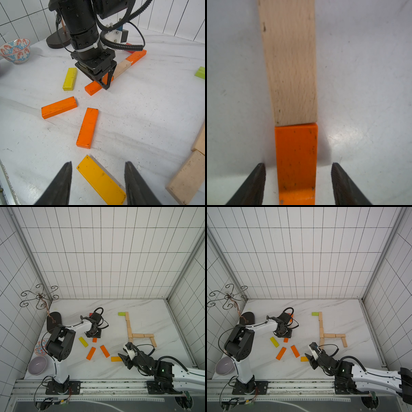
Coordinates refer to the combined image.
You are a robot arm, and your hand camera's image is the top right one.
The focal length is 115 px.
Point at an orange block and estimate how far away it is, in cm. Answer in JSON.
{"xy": [296, 159], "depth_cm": 8.0}
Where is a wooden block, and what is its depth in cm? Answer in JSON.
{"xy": [291, 62], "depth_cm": 6.4}
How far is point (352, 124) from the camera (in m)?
0.090
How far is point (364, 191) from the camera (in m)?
0.109
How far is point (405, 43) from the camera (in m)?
0.077
